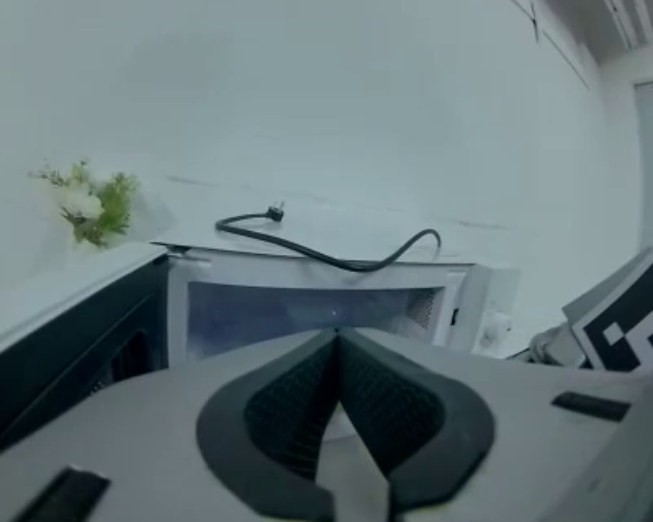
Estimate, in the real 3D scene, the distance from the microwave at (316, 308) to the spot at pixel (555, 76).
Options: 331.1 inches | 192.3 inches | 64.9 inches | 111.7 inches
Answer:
64.9 inches
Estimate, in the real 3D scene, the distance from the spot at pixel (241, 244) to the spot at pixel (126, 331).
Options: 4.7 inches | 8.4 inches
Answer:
4.7 inches
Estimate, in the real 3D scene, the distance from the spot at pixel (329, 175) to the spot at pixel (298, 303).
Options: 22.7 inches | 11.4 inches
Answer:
11.4 inches
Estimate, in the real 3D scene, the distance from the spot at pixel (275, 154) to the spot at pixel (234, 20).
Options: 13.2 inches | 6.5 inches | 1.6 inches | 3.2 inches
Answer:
13.2 inches
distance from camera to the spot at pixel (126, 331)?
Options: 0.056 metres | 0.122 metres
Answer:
0.122 metres
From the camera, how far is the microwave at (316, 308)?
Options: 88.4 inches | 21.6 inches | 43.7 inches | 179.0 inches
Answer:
21.6 inches
